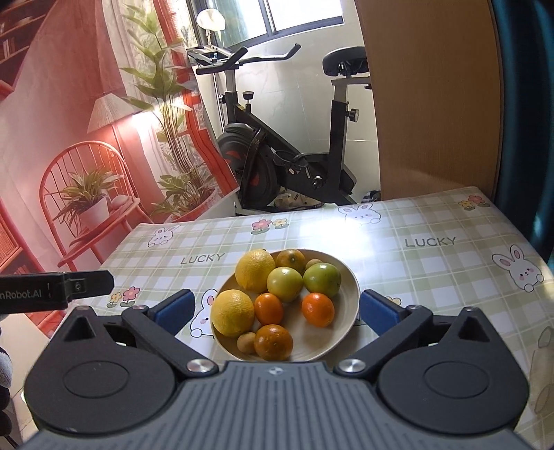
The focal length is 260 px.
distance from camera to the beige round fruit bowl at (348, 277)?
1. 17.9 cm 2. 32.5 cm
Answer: 2. 32.5 cm
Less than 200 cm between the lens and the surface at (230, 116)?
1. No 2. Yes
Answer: 2. Yes
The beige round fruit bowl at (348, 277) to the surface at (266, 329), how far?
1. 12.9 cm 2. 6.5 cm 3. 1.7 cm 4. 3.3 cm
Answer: 1. 12.9 cm
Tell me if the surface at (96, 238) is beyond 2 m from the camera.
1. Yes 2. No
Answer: 2. No
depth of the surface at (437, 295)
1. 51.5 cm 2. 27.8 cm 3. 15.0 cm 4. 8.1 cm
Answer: 2. 27.8 cm
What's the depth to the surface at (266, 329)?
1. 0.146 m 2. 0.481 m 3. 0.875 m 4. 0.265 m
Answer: 4. 0.265 m
